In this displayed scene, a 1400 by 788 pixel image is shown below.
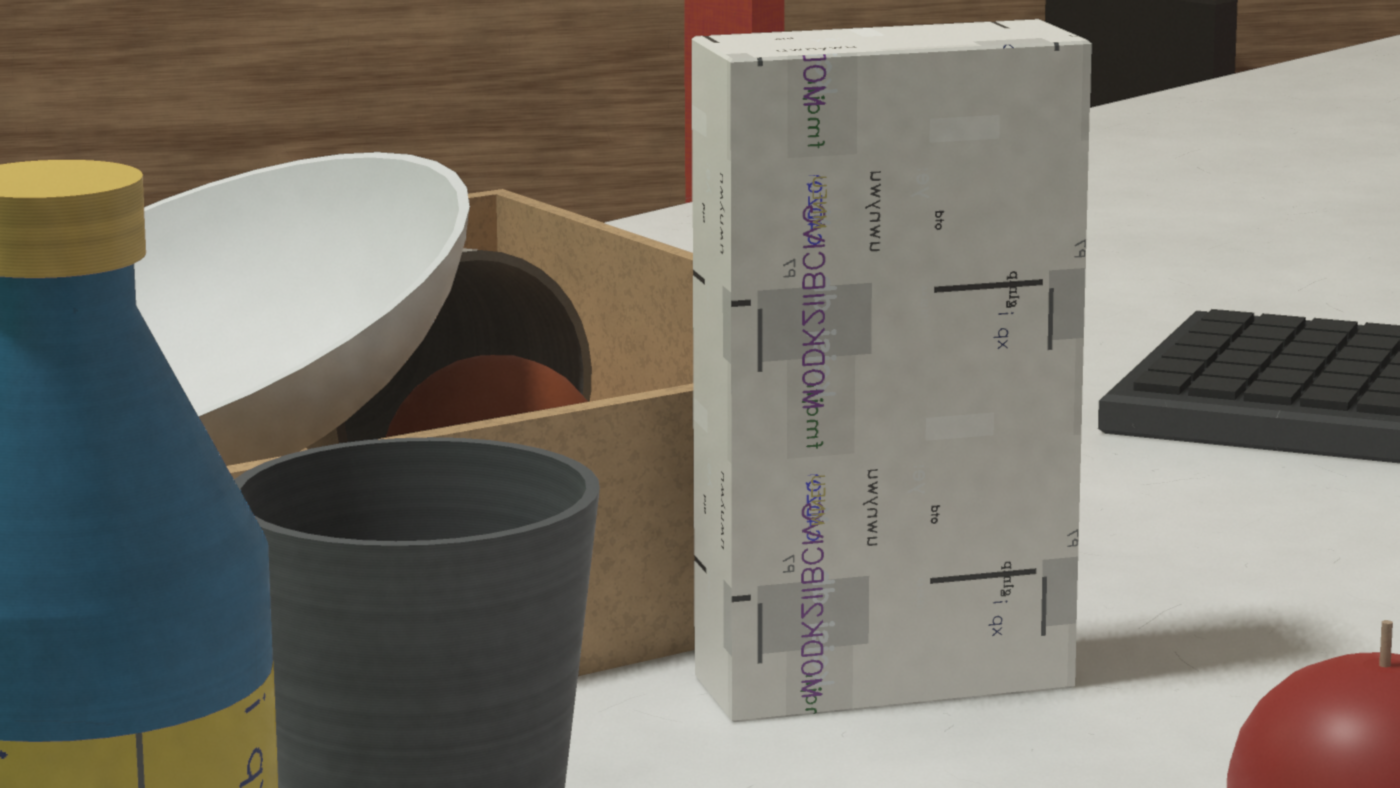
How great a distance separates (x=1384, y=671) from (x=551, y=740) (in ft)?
0.605

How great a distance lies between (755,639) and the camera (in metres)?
0.905

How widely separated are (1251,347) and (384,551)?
558 mm

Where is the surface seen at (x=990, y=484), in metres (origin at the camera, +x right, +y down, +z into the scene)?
(0.076, 0.024, 0.912)

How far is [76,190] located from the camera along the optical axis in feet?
1.806

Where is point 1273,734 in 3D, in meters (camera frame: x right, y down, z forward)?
(0.126, 0.075, 0.761)

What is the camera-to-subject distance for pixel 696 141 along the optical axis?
90.0cm

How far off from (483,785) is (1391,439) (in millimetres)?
476

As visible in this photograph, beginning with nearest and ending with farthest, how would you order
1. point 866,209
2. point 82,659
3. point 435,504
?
1. point 82,659
2. point 435,504
3. point 866,209

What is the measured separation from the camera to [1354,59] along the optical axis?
6.198ft

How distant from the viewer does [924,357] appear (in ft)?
2.945

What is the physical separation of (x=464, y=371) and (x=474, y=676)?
0.858 ft

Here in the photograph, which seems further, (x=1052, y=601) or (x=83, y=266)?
(x=1052, y=601)

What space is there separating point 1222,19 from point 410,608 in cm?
322.3

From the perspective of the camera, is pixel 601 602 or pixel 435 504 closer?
pixel 435 504

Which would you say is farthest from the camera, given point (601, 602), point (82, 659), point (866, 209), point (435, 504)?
point (601, 602)

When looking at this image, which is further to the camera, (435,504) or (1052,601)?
(1052,601)

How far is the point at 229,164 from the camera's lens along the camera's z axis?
3.854 m

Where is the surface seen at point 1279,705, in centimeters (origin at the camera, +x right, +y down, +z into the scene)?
(12.8, 6.9, 76.6)

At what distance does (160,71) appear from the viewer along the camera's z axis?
3.812m

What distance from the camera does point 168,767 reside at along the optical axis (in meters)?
0.558

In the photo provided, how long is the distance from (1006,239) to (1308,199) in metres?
0.673

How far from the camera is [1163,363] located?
119.8cm
